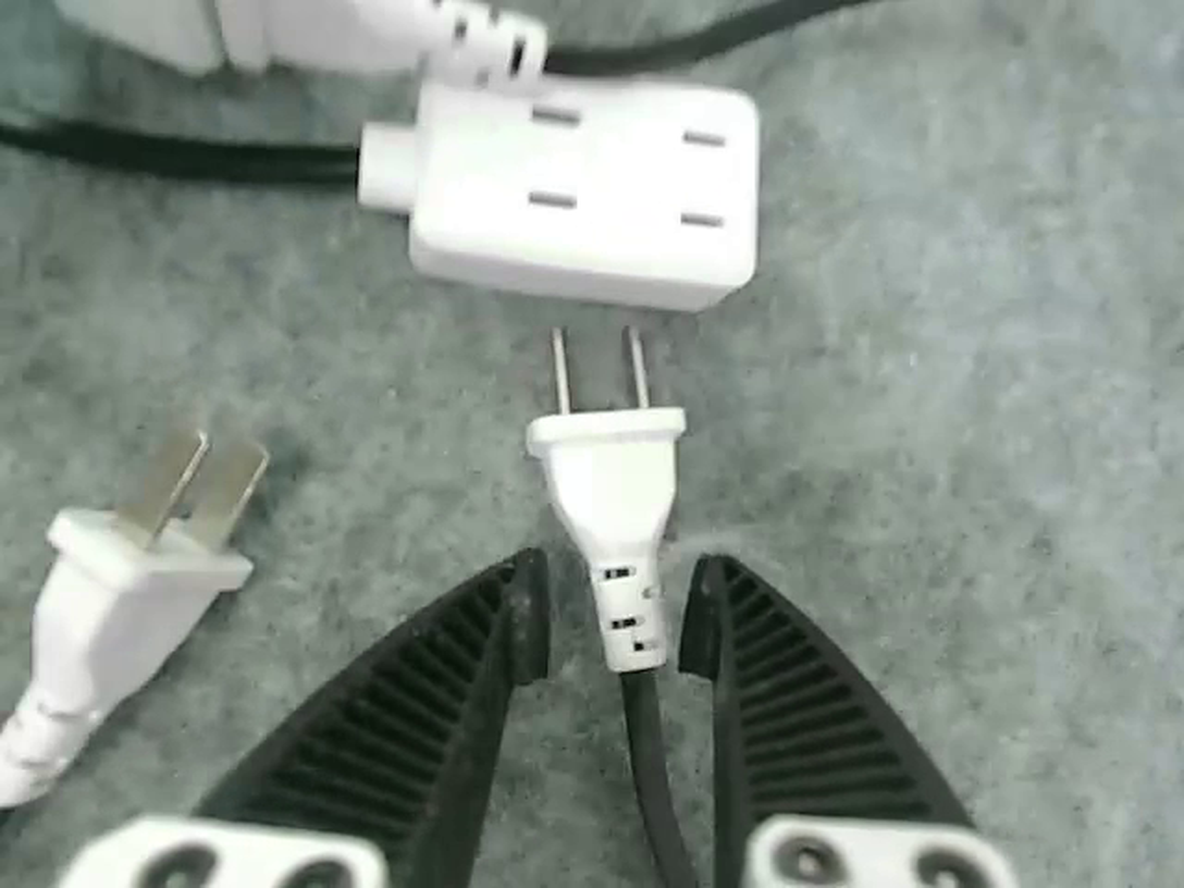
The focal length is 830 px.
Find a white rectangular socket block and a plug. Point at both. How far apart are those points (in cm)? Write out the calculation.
White rectangular socket block: at (581, 189), depth ~ 11.5 cm
Plug: at (137, 574), depth ~ 9.6 cm
Difference in the image plane ~ 7.1 cm
Depth difference = 11.5 - 9.6 = 1.9 cm
Distance = sqrt(difference in the image plane**2 + depth difference**2) = sqrt(7.1**2 + 1.9**2) = 7.3 cm
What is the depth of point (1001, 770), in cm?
16.4
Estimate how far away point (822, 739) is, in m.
0.095
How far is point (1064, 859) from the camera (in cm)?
17.0
